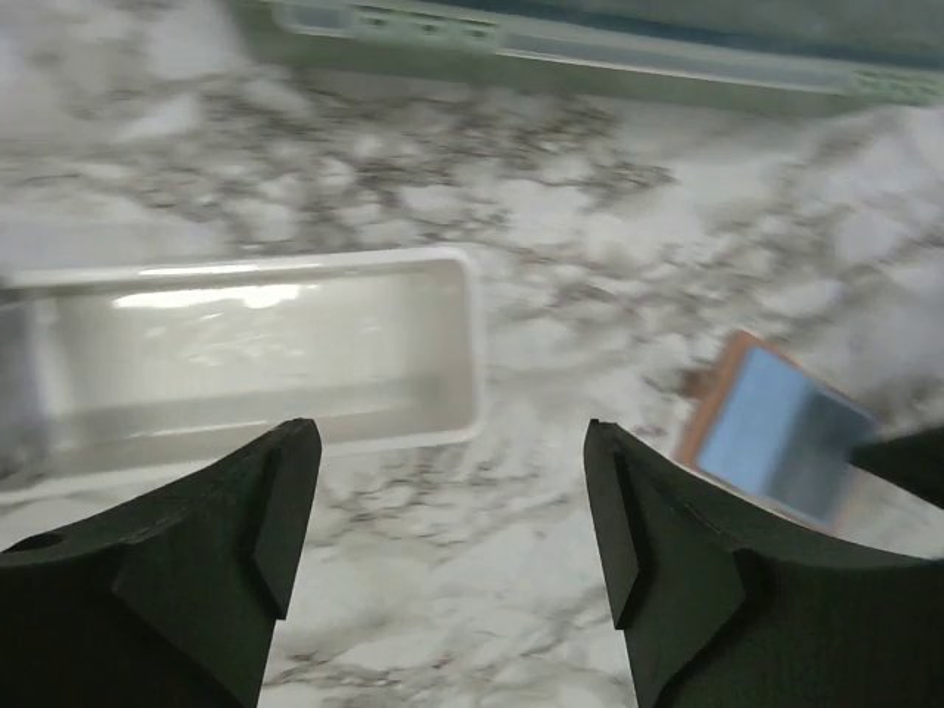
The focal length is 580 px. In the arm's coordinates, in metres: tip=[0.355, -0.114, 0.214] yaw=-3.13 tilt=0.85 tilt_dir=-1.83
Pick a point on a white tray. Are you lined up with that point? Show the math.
White tray: pixel (295, 354)
Spot straight below the gripper: (368, 371)
Error right in the image ≈ -0.040 m
Error up in the image ≈ 0.010 m
Image right, in the arm's axes = (cos(yaw), sin(yaw)) = (cos(-3.13), sin(-3.13)) = (-1.000, -0.012)
Image up, in the arm's axes = (-sin(yaw), cos(yaw)) = (0.012, -1.000)
Move = error right × image right + error up × image up = -0.040 × (-1.000, -0.012) + 0.010 × (0.012, -1.000) = (0.040, -0.010) m
Goal = tip + move = (0.355, -0.114) + (0.040, -0.010) = (0.395, -0.124) m
Distance to move = √(0.040² + (-0.010)²) = 0.041 m
Lined up (within 0.02 m)? 0.041 ≥ 0.02, so no
